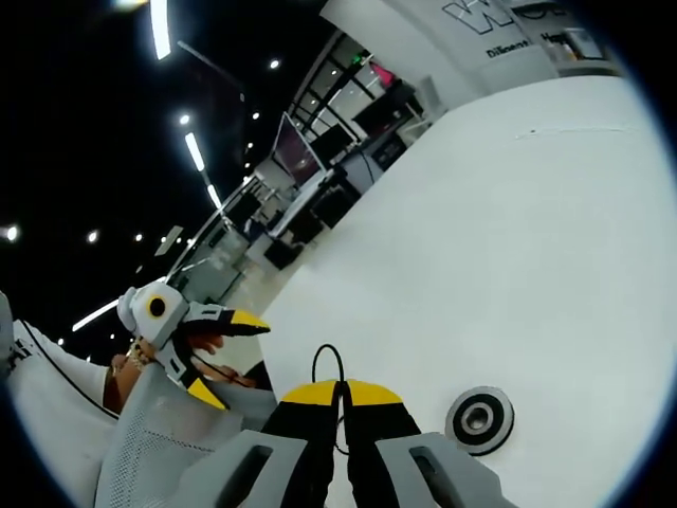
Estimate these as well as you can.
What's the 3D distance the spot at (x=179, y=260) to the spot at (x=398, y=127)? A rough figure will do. Straight line: 5.3 metres.
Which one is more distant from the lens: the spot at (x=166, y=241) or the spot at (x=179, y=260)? The more distant is the spot at (x=179, y=260).
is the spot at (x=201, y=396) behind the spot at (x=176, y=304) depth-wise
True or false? False.
